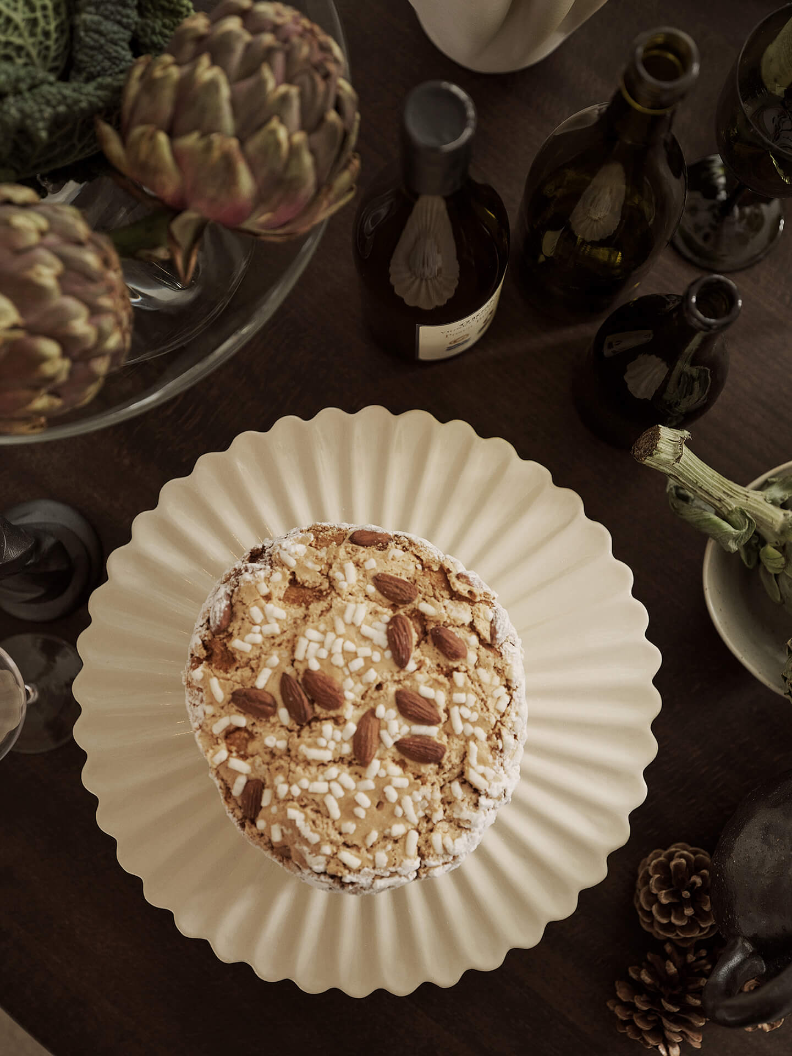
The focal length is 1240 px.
[request] Tell me the distance from the viewpoint to the dark glass bottle at (607, 187). Measure in inches.
[reply] 26.2 inches.
[request] What length does the black bottle cap at (436, 137) have, in inches?
[reply] 1.9 inches.
[request] Could you tell me whether the dark glass bottle at (607, 187) would fit into a gap 2 inches wide? Answer yes or no.
[reply] No.
[request] Could you tell me the width of the small dark bottle at (432, 235), in inches?
[reply] 3.2 inches.
[request] If I'm looking through this camera, how far away is the small dark bottle at (432, 235), in inches?
[reply] 25.4 inches.
[request] Planning a pinch grasp: is the wine glass foot at (729, 228) narrower than the 1 inch finger gap? Answer yes or no.
[reply] No.
[request] Does the black bottle cap at (436, 137) measure wider than 2 inches across? Answer yes or no.
[reply] No.
